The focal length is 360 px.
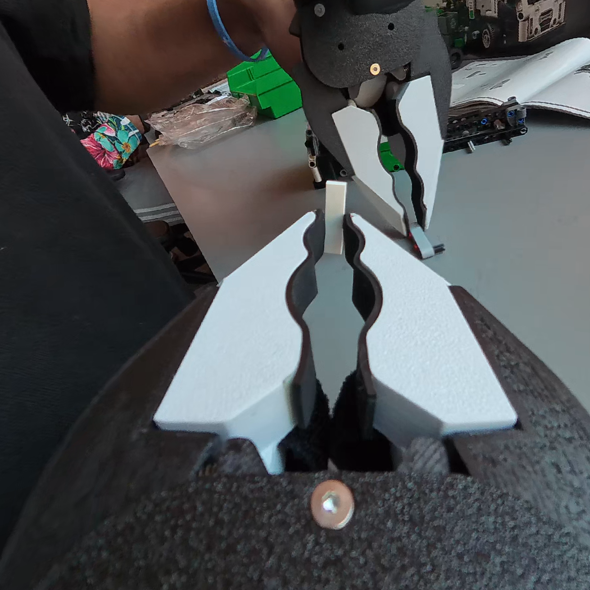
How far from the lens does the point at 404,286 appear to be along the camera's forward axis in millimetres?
92

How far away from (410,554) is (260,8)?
0.294 meters

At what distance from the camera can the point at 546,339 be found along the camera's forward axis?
16.3 centimetres

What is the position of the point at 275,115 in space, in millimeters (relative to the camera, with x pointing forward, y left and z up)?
(648, 31, 339)

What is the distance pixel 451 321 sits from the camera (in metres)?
0.081

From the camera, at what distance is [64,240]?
0.200 metres

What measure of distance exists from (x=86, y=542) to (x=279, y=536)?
0.024 metres

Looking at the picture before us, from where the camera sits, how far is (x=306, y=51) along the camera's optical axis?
187 millimetres

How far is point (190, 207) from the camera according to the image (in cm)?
45.7

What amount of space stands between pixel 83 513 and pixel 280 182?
1.298 feet

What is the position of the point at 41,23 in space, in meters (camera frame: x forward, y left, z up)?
(0.276, 0.188, 0.208)

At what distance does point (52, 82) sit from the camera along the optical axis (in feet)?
1.029

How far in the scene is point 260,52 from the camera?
0.287 metres

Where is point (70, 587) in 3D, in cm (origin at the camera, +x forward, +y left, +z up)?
(5.0, 2.5, -3.3)

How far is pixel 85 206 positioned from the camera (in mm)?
218
